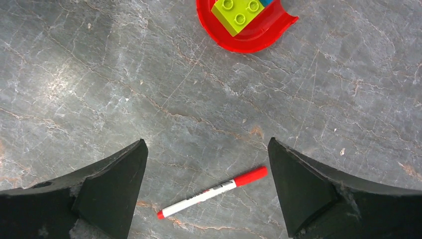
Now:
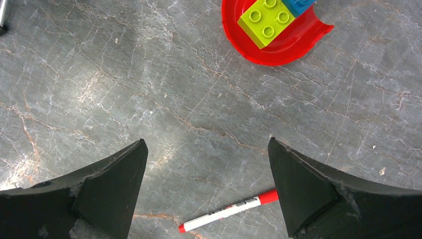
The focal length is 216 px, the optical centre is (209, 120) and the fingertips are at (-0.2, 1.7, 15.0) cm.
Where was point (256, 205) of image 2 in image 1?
[232, 188]
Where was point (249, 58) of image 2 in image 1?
[222, 45]
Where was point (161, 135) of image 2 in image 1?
[138, 122]
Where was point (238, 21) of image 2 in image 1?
[211, 9]
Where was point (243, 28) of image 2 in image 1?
[217, 15]
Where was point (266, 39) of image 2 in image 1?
[239, 26]
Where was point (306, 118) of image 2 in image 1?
[276, 104]
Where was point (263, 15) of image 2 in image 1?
[235, 3]
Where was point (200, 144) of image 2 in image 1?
[177, 130]
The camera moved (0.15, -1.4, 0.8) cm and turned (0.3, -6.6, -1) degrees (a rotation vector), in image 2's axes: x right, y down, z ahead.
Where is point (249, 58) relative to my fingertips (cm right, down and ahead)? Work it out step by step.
Match in image 1: (222, 45)
Lens distortion: small
Corrected for the turn = (222, 45) rotated by (-0.3, 6.6, 1) degrees = (249, 46)
Parallax in y = 46 - 58 = -12 px
Pixels from centre = 46 - 120 = -74 px
Depth = (focal length · move down - pixels from centre · move ahead) / parallax = (216 · (-1.4) - (-74) · 0.8) / (-12) = (-302.4 - (-59.2)) / (-12) = -243.2 / (-12) = 20.3 cm
Right of the camera = (x - centre x) · depth / focal length = (249 - 209) · 20.3 / 216 = 3.8 cm
Down from the camera = (y - centre y) · depth / focal length = (58 - 120) · 20.3 / 216 = -5.8 cm
From the fingertips = (right, down, depth) - fingertips = (3.8, -5.8, 20.3) - (-0.2, 1.7, 15.0) = (4.0, -7.5, 5.3) cm
Is that point where the fingertips would close? no
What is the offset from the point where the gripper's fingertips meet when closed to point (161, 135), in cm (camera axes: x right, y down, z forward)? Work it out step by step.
Match in image 1: (138, 122)
Lens distortion: small
Corrected for the turn = (138, 122) rotated by (-0.3, 6.6, 1) degrees = (165, 122)
Parallax in y = 122 - 135 = -13 px
Pixels from centre = 122 - 120 = 2 px
Depth = (focal length · move down - pixels from centre · move ahead) / parallax = (216 · (-1.4) - 2 · 0.8) / (-13) = (-302.4 - 1.6) / (-13) = -304 / (-13) = 23.4 cm
Right of the camera = (x - centre x) · depth / focal length = (161 - 209) · 23.4 / 216 = -5.2 cm
Down from the camera = (y - centre y) · depth / focal length = (135 - 120) · 23.4 / 216 = 1.6 cm
From the fingertips = (right, down, depth) - fingertips = (-5.2, 1.6, 23.4) - (-0.2, 1.7, 15.0) = (-5.0, -0.1, 8.4) cm
Is that point where the fingertips would close? no
